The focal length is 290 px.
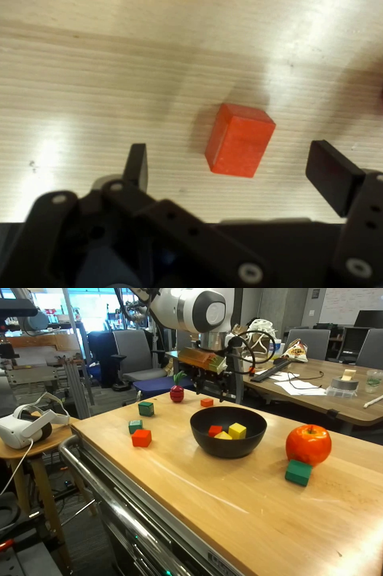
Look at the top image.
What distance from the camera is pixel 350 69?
0.611ft

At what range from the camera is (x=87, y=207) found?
0.104 meters

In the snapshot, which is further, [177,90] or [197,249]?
[177,90]

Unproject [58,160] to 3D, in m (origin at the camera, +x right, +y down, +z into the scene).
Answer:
(-0.089, 0.011, 0.196)

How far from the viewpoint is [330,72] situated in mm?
186

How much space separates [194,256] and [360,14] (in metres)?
0.173

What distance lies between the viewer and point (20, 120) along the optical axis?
17.9 centimetres

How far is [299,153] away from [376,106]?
2.32 inches

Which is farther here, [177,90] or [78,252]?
[177,90]

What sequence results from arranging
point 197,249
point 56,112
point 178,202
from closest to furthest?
point 197,249 < point 56,112 < point 178,202

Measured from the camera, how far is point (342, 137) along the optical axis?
0.210 metres

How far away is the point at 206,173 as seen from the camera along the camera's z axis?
212 mm

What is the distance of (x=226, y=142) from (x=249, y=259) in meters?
0.112

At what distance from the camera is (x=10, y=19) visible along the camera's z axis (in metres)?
0.154

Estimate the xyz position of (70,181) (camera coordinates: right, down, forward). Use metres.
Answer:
(-0.085, 0.027, 0.205)

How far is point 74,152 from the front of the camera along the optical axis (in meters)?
0.194

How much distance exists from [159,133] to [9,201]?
0.119 m

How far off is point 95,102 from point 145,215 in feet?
0.367

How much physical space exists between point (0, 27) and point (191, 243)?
156 millimetres

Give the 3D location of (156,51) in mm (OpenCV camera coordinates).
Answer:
(-20, -53, 169)

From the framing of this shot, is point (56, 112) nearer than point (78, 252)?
No

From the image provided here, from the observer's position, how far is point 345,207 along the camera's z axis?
129mm

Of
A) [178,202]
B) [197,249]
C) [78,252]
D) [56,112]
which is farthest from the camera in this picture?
[178,202]
